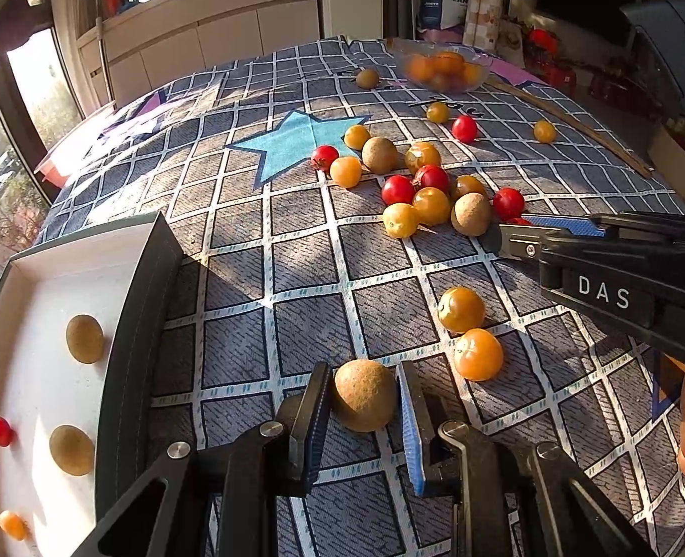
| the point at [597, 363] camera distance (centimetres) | 11.5 |
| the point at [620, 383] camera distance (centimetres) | 10.5 |
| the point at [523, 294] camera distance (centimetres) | 14.3 |
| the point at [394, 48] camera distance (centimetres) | 29.9 |
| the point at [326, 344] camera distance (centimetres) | 13.8 |
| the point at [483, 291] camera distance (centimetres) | 14.7 |
